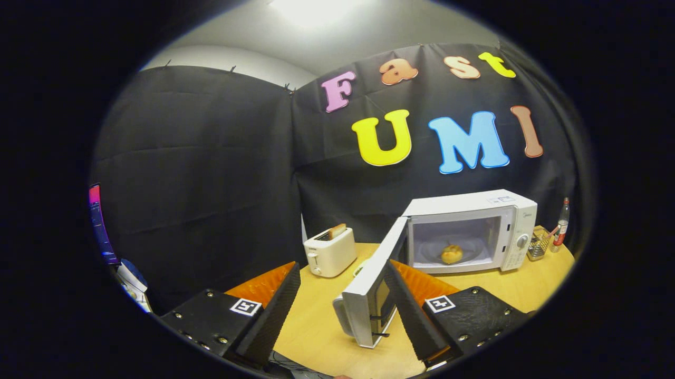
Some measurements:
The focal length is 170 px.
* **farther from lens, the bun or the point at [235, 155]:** The point at [235, 155].
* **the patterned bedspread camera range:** Patterned bedspread not visible.
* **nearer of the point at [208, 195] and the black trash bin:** Not in frame.
